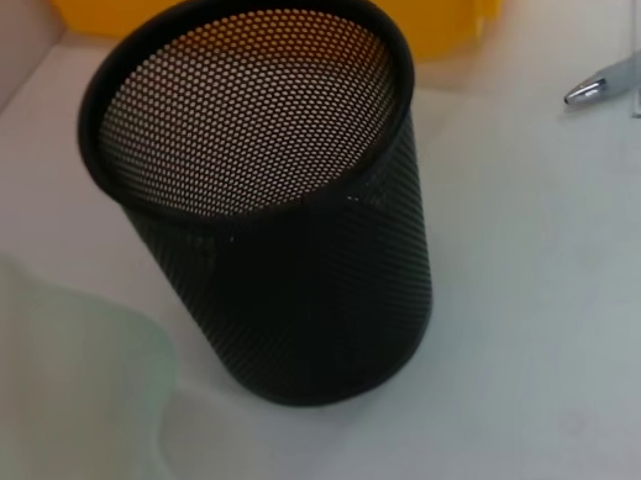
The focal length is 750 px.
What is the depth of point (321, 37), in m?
0.21
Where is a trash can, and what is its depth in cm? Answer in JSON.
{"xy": [247, 131], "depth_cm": 23.9}
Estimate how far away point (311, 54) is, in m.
0.22
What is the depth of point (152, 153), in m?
0.21
